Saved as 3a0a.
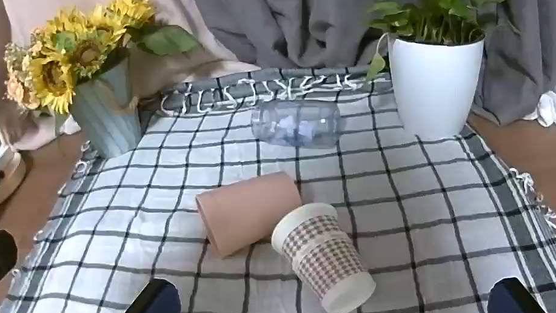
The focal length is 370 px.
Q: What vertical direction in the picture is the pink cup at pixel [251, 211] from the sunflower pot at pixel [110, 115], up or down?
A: down
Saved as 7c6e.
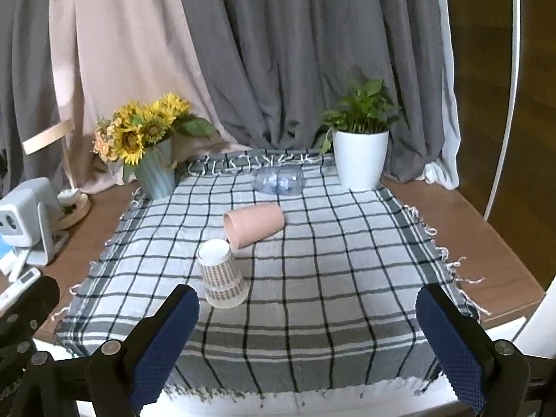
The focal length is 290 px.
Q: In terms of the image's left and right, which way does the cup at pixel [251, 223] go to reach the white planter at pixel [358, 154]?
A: right
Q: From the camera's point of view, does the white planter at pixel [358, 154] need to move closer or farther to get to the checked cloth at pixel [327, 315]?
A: closer
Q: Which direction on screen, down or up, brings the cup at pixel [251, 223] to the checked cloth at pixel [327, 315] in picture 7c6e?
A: down
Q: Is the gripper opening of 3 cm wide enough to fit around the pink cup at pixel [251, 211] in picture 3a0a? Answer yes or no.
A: no
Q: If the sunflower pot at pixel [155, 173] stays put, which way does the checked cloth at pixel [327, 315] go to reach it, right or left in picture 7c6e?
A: left
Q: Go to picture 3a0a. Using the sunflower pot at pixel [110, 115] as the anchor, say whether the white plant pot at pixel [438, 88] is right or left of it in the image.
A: right
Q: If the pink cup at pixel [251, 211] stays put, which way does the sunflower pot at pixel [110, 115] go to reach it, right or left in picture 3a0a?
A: right
